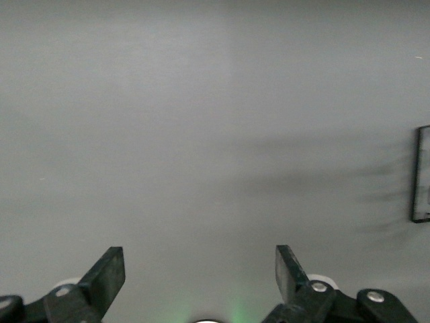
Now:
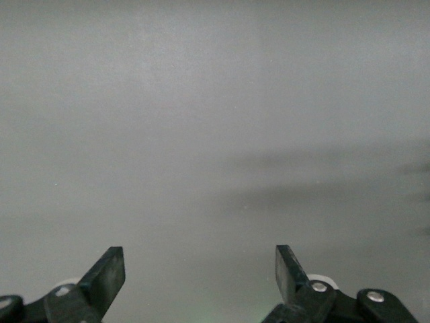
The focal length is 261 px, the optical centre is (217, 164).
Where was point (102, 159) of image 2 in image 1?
[85, 156]
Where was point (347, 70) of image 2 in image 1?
[311, 81]
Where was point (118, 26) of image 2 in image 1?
[98, 34]
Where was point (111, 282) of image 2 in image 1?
on the gripper
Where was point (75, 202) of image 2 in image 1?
[60, 196]
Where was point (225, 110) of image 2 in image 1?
[198, 114]
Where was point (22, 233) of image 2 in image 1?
[10, 222]
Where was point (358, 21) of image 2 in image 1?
[321, 37]
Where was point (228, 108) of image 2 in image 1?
[201, 112]
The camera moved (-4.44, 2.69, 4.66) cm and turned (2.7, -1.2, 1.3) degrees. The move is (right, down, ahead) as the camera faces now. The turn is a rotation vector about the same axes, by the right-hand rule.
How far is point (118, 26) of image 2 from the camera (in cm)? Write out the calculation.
Same point in image 1: (98, 34)
Lens distortion: small
Corrected for the turn = (98, 34) rotated by (-2.7, 1.2, -1.3) degrees = (104, 53)
Parallax in y = 53 - 26 = 27 px
Pixels from centre = 53 - 164 = -111 px
Depth = (focal length × move down - pixels from centre × move ahead) / parallax = (261 × 2.69 - (-111) × 4.66) / 27 = (702.09 - (-517.26)) / 27 = 1219.35 / 27 = 45.2 cm
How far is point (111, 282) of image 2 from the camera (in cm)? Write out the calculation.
Same point in image 1: it moves with the camera, so can't triangulate
Depth ≈ 13.4 cm
